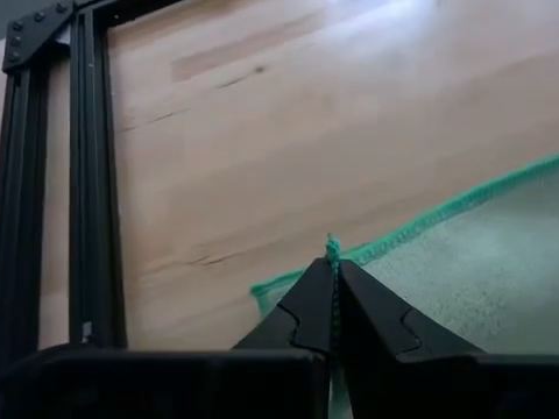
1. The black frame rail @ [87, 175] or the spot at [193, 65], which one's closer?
the black frame rail @ [87, 175]
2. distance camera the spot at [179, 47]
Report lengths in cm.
31 centimetres
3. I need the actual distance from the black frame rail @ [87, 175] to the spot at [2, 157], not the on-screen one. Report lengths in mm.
80 millimetres
